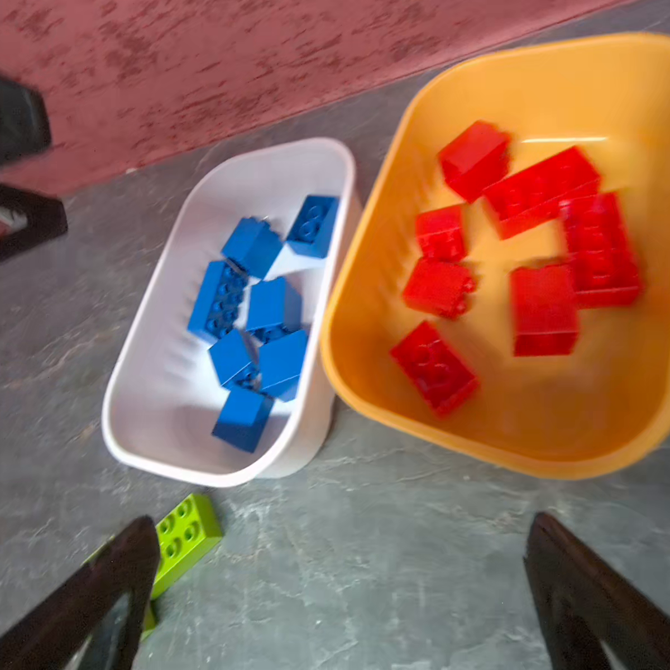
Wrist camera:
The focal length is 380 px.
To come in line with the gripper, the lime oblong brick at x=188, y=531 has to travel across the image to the right.
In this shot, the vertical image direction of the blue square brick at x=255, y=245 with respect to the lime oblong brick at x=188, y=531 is up.
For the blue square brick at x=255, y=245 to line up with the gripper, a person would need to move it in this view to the right.
